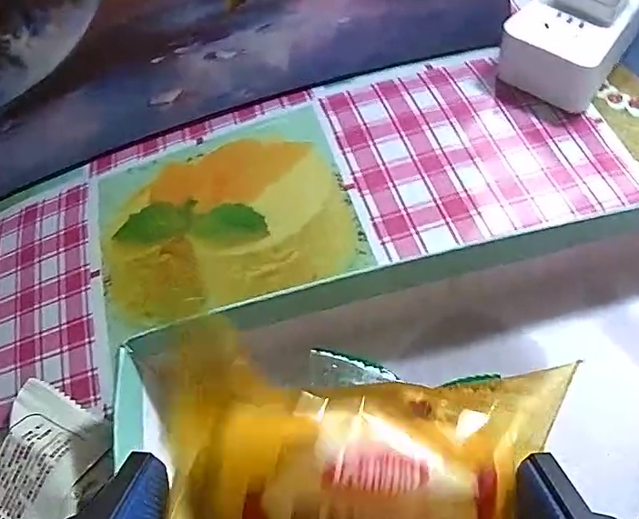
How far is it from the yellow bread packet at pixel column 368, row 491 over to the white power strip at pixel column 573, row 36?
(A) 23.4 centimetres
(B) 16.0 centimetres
(A)
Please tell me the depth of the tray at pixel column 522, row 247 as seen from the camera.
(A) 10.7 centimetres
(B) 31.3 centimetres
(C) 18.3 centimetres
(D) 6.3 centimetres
(C)
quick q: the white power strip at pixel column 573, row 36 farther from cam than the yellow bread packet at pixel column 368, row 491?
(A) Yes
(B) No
(A)
